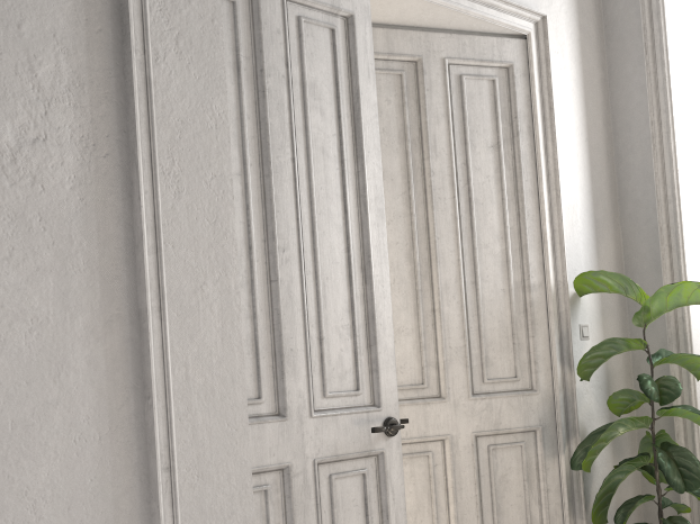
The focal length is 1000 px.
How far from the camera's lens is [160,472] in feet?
10.4

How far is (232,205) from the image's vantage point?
3.56 metres

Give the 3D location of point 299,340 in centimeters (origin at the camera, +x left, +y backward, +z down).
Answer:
(19, -372, 29)

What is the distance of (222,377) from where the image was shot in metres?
3.43

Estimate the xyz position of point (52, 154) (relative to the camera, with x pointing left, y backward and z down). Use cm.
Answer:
(90, -312, -32)

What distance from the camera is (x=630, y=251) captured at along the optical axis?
17.4ft

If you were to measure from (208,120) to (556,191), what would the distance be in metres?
2.04

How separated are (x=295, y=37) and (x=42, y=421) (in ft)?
5.87

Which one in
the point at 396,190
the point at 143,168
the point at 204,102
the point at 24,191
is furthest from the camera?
the point at 396,190

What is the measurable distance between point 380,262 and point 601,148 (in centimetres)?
184

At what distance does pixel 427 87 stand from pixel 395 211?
62 cm

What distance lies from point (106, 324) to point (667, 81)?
11.0 feet

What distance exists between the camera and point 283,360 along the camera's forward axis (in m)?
3.64

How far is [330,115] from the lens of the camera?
4.01 m

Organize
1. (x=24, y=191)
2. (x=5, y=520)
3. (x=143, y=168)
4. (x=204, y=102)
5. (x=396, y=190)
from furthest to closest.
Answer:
(x=396, y=190) → (x=204, y=102) → (x=143, y=168) → (x=24, y=191) → (x=5, y=520)

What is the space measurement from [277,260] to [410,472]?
1.36 metres

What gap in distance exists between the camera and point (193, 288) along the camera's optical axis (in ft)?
11.2

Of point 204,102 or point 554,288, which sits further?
point 554,288

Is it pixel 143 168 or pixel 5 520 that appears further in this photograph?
pixel 143 168

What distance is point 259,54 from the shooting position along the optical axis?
3.78 metres

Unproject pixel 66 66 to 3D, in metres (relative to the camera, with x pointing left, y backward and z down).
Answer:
(0.87, -3.19, -0.60)

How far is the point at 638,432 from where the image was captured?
5213 mm

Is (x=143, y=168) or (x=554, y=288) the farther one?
(x=554, y=288)
